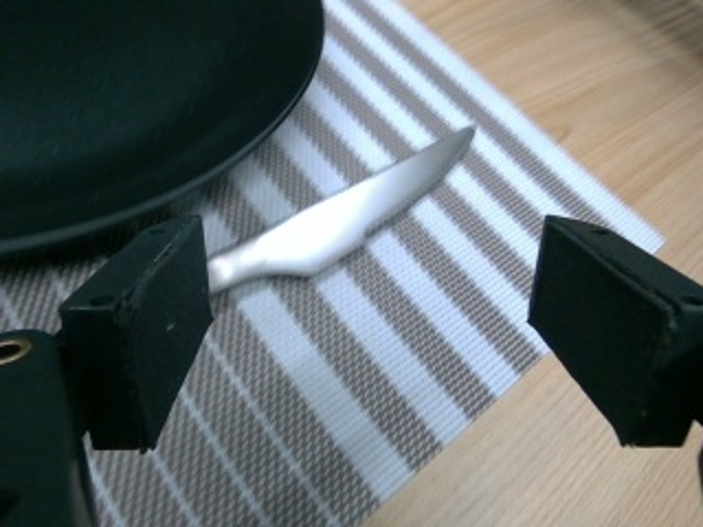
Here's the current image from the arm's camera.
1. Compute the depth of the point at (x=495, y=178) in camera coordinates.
181 mm
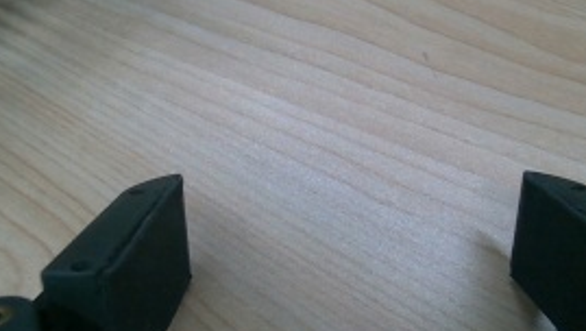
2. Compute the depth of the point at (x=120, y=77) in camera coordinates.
164 mm
